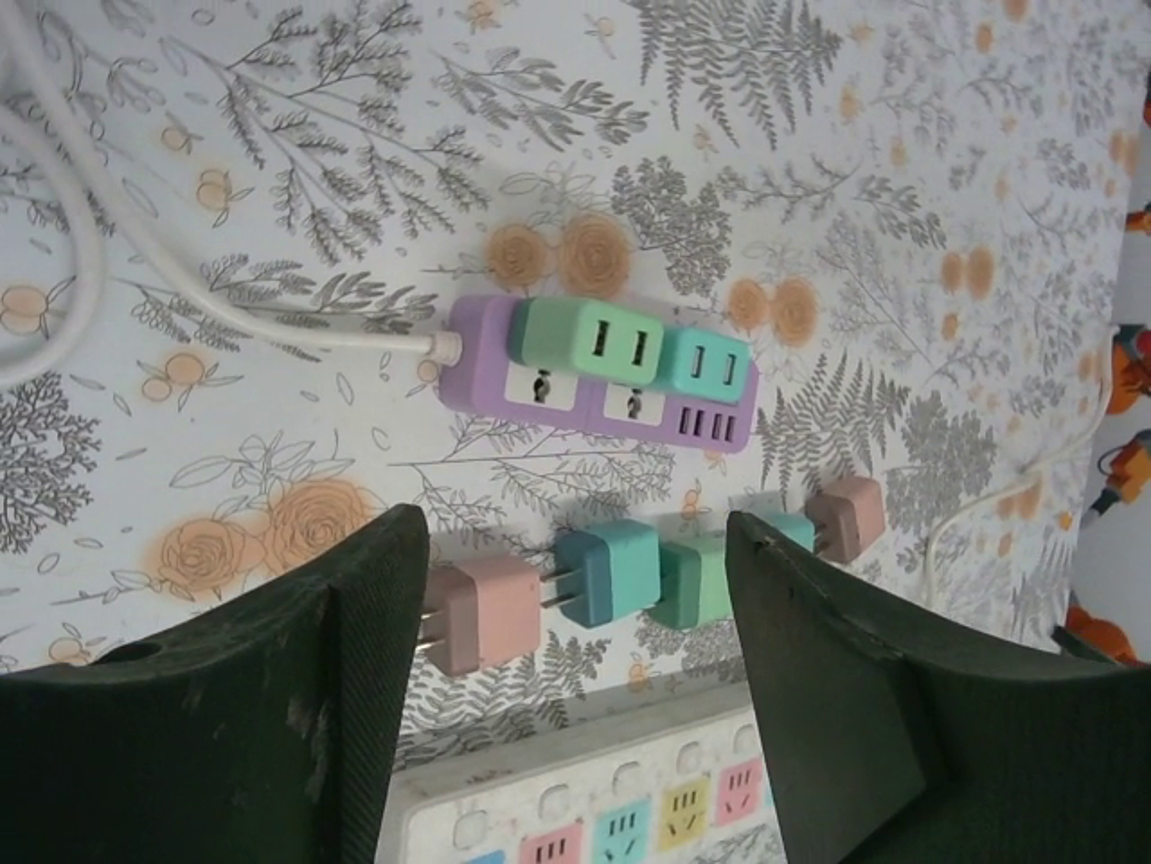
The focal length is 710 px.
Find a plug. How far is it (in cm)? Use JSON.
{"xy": [846, 512], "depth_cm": 42.4}
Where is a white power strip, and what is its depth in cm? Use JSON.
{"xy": [660, 783], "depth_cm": 35.7}
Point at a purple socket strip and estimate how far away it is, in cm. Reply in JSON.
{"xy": [486, 382], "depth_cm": 27.4}
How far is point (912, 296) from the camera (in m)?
0.481
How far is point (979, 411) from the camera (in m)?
0.551
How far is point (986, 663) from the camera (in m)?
0.068
